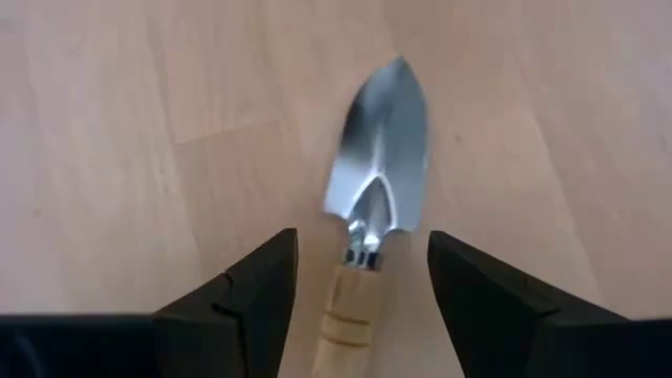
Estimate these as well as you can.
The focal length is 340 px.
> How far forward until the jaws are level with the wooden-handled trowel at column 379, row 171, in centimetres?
2.2 cm in the pointing direction.
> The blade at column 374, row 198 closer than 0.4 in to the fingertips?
no
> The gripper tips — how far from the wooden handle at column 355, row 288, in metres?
The gap is 0.019 m.
